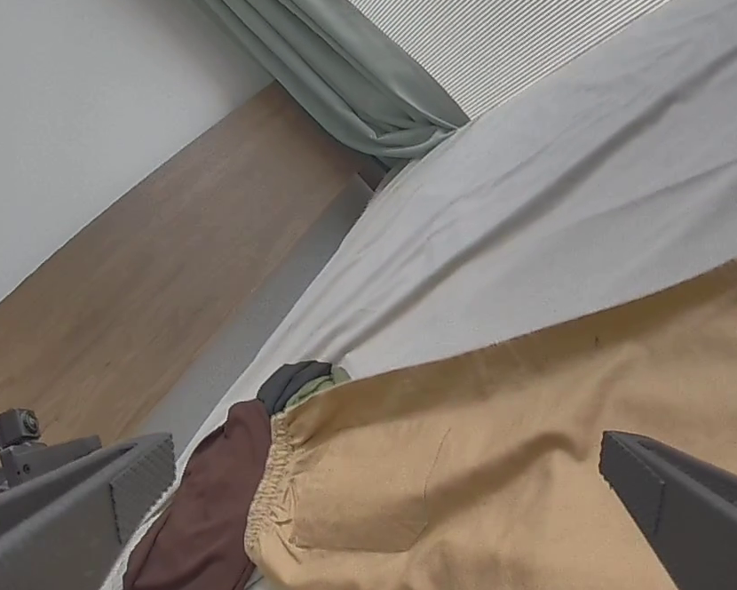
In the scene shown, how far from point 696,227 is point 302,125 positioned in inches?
47.22

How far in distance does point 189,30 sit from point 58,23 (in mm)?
400

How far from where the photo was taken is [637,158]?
0.445 m

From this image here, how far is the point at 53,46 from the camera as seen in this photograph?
993mm

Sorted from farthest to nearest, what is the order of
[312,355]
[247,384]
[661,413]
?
[247,384]
[312,355]
[661,413]

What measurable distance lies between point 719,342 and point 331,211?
45.61 inches

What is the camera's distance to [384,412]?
1.416 ft

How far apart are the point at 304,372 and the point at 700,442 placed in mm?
504

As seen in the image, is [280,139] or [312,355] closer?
[312,355]

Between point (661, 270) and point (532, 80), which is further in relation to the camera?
point (532, 80)

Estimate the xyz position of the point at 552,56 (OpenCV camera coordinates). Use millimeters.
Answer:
(473, -594, 1014)

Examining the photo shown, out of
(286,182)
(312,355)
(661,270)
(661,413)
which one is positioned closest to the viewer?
(661,413)

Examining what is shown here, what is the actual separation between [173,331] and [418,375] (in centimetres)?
76.6

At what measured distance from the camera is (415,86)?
120.9 cm

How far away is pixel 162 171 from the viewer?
42.27 inches

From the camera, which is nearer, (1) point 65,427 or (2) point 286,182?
(1) point 65,427

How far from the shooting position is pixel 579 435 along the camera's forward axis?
0.276 meters

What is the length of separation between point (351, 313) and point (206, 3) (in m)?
1.107

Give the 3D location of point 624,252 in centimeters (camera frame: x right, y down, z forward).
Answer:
(22.7, -3.1, 37.4)

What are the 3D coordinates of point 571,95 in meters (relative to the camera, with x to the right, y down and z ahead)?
(0.377, -0.358, 0.749)

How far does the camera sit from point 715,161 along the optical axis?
34.1 centimetres

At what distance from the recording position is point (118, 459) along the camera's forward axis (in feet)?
0.273

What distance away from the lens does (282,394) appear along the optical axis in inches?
24.52
